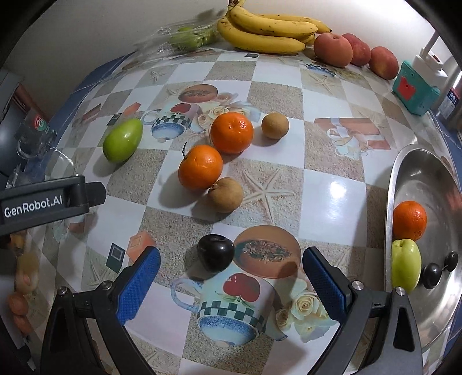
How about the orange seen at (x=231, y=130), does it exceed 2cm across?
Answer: yes
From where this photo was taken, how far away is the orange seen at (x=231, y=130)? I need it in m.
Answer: About 0.132m from the camera.
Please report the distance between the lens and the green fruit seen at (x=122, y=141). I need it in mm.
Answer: The camera is 149mm from the green fruit seen at (x=122, y=141).
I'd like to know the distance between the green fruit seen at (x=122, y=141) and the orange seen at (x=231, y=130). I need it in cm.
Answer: ~11.1cm
